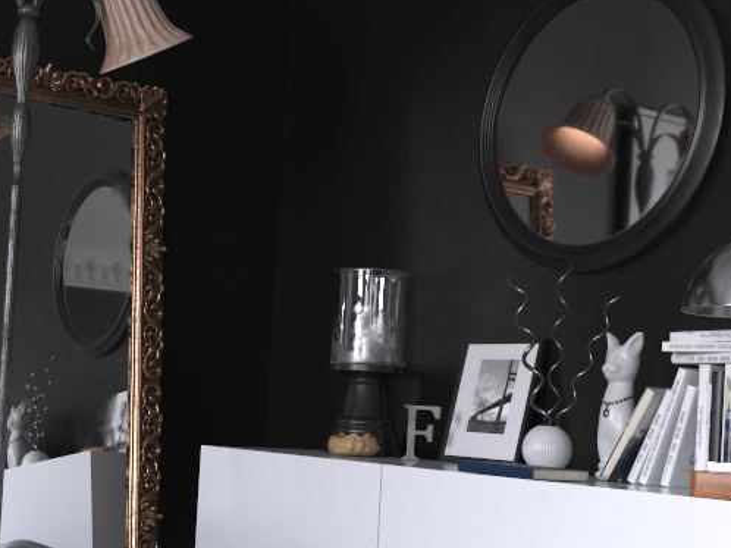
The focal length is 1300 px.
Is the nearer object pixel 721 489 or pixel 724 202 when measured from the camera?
pixel 721 489

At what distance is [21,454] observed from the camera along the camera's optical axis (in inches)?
170

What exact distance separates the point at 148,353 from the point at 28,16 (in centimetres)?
136

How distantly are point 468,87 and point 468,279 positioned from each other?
654 millimetres

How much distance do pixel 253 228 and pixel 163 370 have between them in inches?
27.5

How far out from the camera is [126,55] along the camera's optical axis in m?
4.00

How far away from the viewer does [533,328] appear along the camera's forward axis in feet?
13.6

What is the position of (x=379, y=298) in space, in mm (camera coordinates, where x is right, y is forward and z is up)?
(44, 4366, -85)

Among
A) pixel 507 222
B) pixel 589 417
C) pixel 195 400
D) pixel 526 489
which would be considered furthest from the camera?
pixel 195 400

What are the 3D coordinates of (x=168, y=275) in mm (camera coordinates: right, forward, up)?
(-748, 4900, -5)

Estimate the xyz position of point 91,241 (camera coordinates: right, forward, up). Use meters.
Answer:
(-0.98, 4.61, 0.12)

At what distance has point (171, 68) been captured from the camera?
496 cm

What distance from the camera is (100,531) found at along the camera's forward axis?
4468 mm

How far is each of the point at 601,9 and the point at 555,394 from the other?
1160 millimetres

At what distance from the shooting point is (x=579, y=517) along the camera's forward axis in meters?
3.08

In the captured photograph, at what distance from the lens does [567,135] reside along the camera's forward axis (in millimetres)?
4094

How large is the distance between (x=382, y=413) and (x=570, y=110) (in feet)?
3.76

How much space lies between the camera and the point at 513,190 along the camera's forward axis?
167 inches

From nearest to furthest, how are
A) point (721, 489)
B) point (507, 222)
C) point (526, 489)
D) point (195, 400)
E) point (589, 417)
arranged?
point (721, 489) < point (526, 489) < point (589, 417) < point (507, 222) < point (195, 400)

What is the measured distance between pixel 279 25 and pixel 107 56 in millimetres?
1363

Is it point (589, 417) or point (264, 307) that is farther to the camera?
point (264, 307)

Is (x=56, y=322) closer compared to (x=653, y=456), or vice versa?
(x=653, y=456)

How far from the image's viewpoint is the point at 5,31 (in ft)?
14.8
